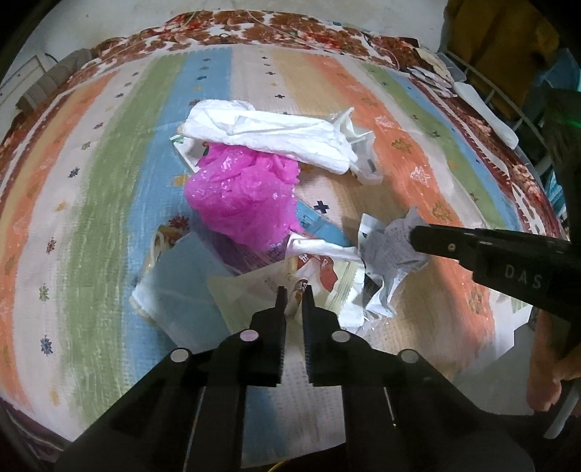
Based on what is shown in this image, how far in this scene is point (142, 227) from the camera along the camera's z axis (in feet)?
0.603

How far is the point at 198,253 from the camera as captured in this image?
147 millimetres

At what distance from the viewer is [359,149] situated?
0.215m

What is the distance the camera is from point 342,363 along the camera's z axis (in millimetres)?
66

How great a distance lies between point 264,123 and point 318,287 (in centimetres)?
12.5

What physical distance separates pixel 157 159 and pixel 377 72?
0.686 m

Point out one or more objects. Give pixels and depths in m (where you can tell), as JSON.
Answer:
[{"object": "red floral blanket", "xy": [290, 25]}, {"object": "yellow garment", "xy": [500, 43]}, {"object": "white rail", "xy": [514, 106]}, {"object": "striped mat", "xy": [108, 181], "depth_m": 0.198}]

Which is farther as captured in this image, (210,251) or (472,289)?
(472,289)

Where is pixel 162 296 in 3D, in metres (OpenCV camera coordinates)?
(-0.090, 0.039, 0.130)

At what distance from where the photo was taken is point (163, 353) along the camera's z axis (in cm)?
14.1

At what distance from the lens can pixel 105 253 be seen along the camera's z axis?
163 mm

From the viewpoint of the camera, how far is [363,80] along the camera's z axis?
455mm

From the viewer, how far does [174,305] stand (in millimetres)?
131

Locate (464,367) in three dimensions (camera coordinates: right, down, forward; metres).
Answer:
(0.209, 0.157, 0.179)

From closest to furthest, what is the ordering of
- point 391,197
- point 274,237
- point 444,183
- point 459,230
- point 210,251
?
1. point 459,230
2. point 210,251
3. point 274,237
4. point 391,197
5. point 444,183

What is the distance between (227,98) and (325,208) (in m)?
0.256

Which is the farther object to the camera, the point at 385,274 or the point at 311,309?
the point at 385,274

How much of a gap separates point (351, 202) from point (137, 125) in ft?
1.105
